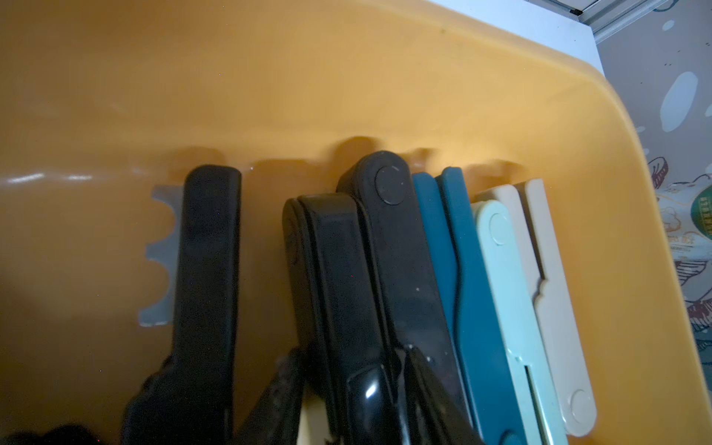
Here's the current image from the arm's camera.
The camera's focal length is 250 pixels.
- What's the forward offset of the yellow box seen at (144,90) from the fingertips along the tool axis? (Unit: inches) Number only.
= 0.4
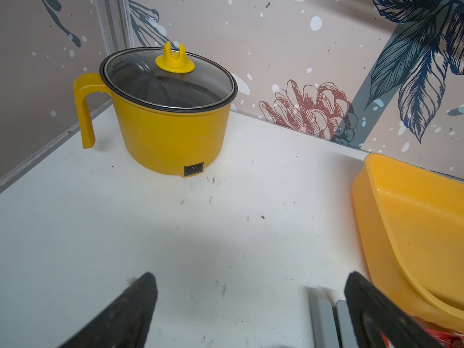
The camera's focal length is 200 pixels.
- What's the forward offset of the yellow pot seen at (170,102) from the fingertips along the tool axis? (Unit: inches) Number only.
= 6.7
